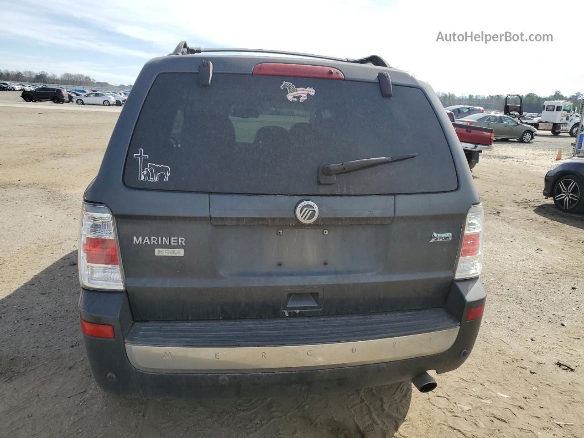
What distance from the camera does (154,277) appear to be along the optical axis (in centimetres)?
222

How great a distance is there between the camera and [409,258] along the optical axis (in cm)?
244

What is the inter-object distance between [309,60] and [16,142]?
1663cm

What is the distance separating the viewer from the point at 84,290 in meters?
2.25

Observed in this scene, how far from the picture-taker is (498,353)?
3844mm

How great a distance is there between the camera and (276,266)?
2.30 meters

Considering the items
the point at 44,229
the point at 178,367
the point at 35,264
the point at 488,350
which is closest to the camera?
the point at 178,367

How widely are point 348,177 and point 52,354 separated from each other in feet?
9.37

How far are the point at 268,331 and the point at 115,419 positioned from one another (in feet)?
4.46

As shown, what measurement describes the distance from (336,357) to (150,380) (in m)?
0.95

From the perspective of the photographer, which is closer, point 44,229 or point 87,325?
point 87,325

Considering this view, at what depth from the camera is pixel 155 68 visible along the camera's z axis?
7.71 ft

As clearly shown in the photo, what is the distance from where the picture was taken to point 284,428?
2795 mm

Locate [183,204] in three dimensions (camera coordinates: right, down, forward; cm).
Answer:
(-54, -7, 217)

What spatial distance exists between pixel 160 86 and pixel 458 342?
2.19 meters

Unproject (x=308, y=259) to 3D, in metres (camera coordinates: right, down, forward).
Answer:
(0.09, 0.22, 2.33)

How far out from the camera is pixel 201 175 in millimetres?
2209

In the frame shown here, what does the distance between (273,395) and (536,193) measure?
11242 mm

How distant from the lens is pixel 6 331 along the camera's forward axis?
3832 mm

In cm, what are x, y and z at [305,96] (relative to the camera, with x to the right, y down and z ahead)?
(8, -68, 242)

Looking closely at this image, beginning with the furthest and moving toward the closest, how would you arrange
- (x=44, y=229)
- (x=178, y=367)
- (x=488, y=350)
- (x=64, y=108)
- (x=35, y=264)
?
(x=64, y=108)
(x=44, y=229)
(x=35, y=264)
(x=488, y=350)
(x=178, y=367)

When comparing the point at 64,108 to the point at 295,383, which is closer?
the point at 295,383

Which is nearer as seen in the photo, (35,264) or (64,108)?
(35,264)
